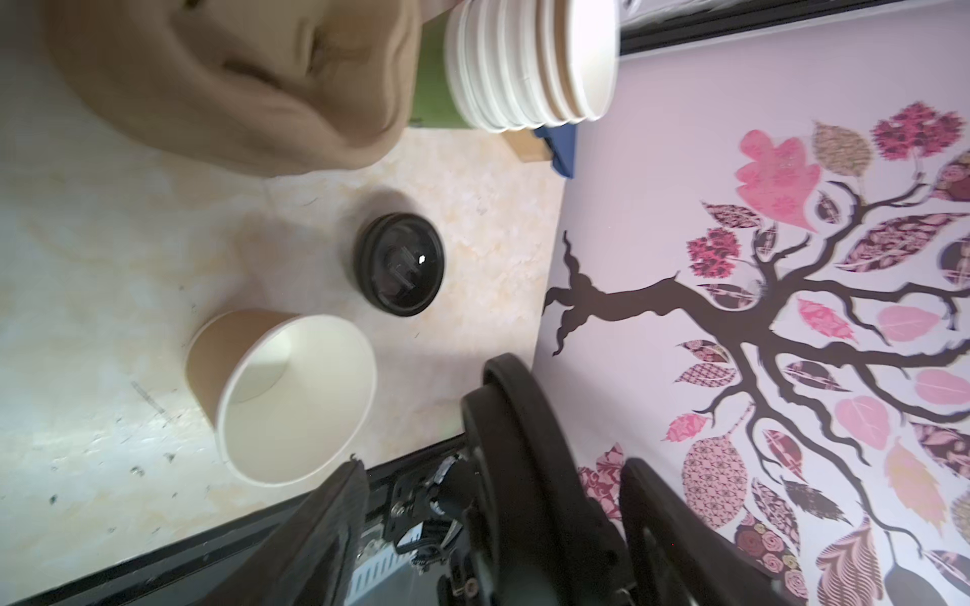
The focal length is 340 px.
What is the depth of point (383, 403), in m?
0.362
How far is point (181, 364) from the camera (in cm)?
21.4
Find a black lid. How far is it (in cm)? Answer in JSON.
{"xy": [399, 255], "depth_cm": 32.6}
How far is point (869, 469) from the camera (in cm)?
47.3
